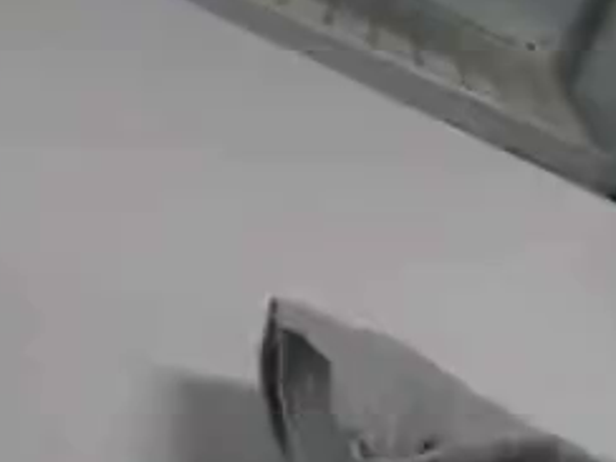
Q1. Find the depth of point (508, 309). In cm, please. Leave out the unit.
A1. 40.7

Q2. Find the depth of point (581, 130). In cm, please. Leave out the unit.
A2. 108.3

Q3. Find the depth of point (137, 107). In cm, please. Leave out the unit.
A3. 43.0

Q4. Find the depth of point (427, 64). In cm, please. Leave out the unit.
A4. 104.0

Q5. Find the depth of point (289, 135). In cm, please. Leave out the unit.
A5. 48.4

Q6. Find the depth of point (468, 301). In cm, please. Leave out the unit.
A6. 39.4

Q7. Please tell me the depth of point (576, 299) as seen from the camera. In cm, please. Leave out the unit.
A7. 45.2

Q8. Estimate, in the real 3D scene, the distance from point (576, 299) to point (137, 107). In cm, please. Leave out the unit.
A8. 25.3

